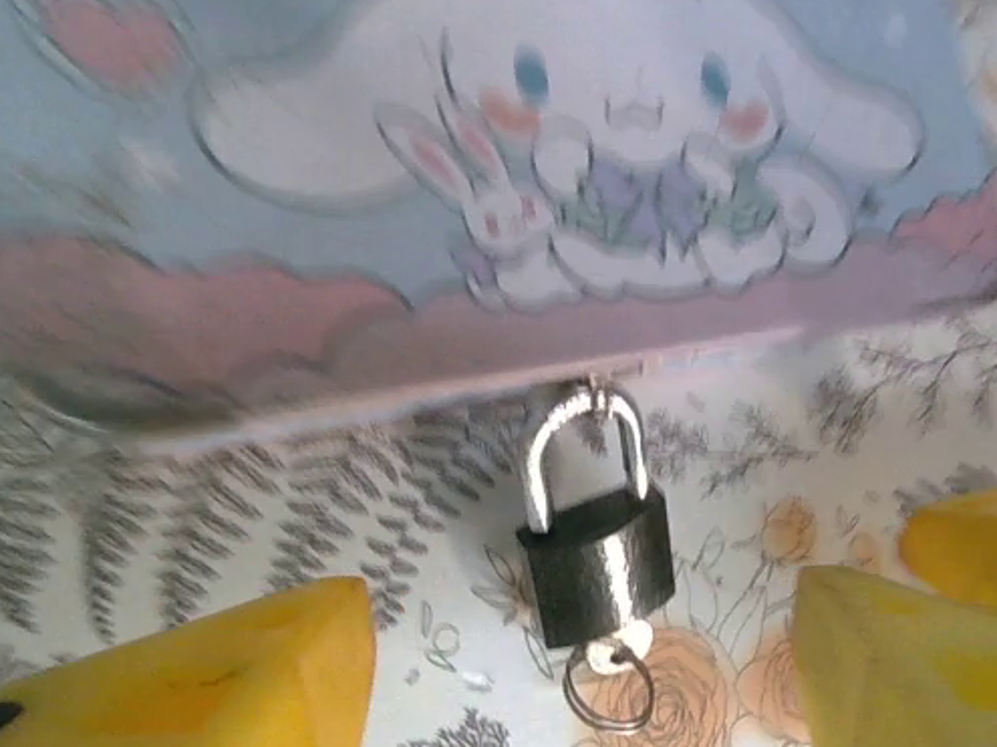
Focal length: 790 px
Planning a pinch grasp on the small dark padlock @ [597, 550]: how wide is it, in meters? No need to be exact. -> roughly 0.03 meters
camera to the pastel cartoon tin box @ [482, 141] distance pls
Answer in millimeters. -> roughly 117 millimeters
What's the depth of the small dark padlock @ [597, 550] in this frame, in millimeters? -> roughly 157 millimeters
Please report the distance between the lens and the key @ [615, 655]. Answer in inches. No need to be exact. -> roughly 7 inches
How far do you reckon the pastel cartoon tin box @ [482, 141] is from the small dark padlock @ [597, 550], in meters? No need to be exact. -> roughly 0.08 meters
